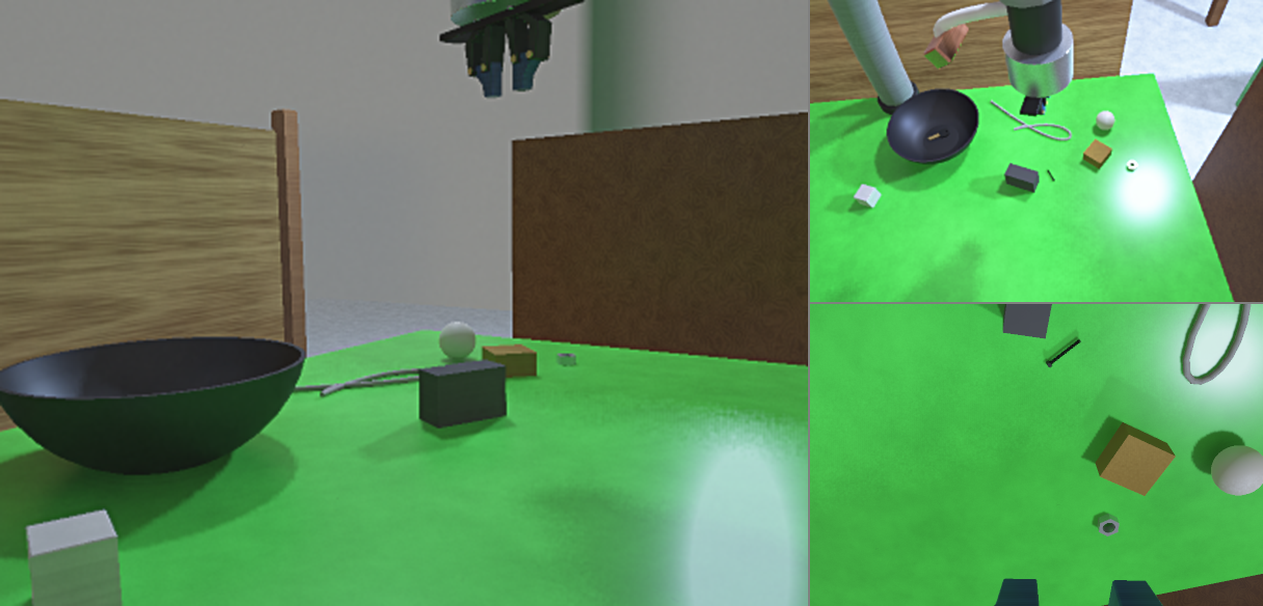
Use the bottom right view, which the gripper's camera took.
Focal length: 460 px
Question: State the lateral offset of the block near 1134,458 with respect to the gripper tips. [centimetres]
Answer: right: 7.7 centimetres

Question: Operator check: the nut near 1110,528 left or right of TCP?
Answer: right

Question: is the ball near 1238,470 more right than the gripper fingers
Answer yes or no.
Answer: yes

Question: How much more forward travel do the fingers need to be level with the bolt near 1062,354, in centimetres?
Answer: about 22.4 centimetres

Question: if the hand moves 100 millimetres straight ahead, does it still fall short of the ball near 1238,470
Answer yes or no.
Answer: yes

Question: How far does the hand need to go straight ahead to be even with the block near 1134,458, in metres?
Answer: about 0.207 metres

